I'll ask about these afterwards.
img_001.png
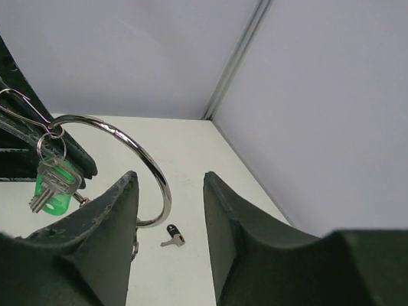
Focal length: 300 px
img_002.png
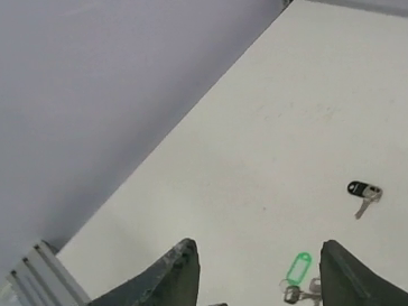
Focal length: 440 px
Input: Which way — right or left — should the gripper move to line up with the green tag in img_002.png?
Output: Right.
